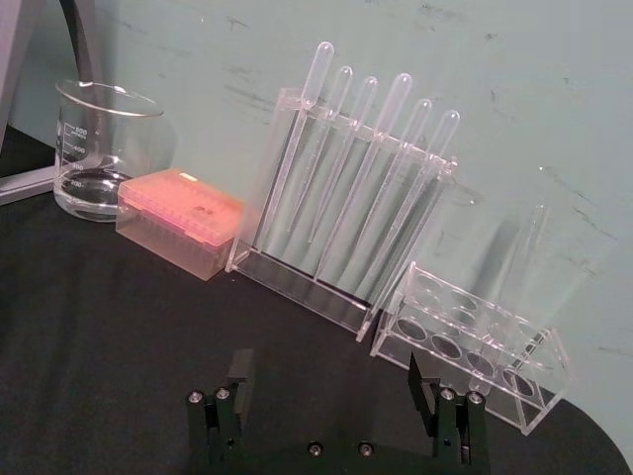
what is distance of point [80, 117] to the camera
Report lengths in millimetres.
Answer:
Somewhere near 341 mm.
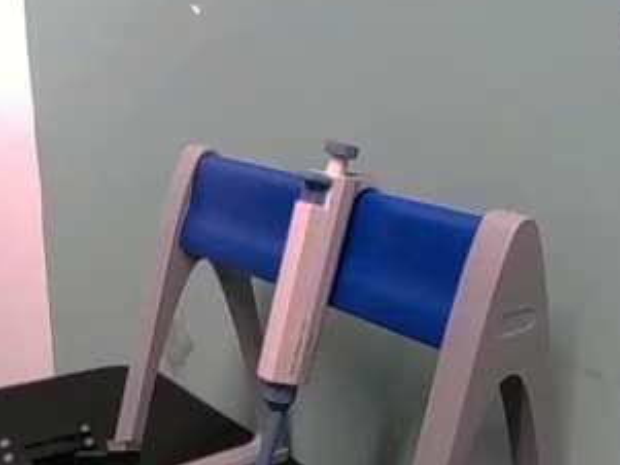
what is distance of point [188, 317] to the camera
Report lengths in millimetres.
Answer:
Somewhere near 830 mm.
